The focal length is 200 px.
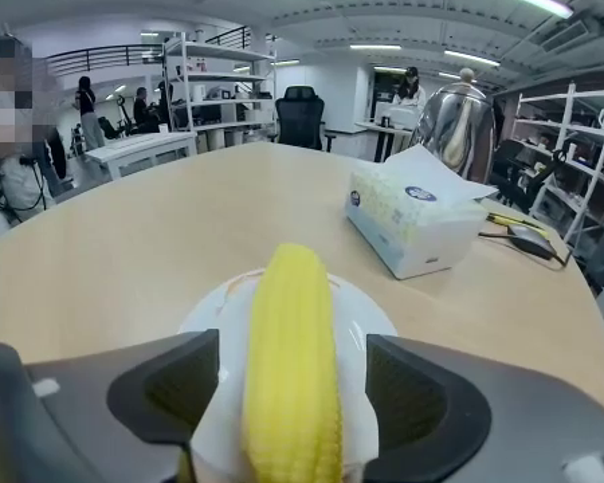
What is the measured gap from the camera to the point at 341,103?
4692 mm

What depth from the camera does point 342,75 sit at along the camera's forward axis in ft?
14.234

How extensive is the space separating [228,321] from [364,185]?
0.642ft

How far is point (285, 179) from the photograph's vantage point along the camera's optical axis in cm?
41.0

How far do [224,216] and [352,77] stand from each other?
5991mm

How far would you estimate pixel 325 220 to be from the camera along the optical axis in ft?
0.916

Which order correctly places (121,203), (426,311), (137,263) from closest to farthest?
(426,311)
(137,263)
(121,203)

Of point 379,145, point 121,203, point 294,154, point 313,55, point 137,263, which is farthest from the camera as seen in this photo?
point 313,55

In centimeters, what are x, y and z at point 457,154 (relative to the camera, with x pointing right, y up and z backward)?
(21.0, 11.4, -22.2)

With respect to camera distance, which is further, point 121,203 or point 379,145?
point 379,145

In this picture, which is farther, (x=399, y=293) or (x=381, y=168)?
(x=381, y=168)

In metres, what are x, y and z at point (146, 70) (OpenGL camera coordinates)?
(-5.434, 6.022, -4.599)

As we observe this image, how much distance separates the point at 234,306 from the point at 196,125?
3692 millimetres

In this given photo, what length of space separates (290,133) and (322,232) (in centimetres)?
206.4

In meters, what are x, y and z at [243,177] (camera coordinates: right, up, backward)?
(-0.125, 0.137, -0.411)

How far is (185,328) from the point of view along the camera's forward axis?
4.86 inches

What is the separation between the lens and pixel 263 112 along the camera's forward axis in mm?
3353

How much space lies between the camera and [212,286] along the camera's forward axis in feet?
0.578

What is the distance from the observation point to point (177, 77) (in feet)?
6.642

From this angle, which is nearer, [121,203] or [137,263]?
[137,263]

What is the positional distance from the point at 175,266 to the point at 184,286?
0.036 metres

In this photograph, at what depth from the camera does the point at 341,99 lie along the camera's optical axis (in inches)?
182.83
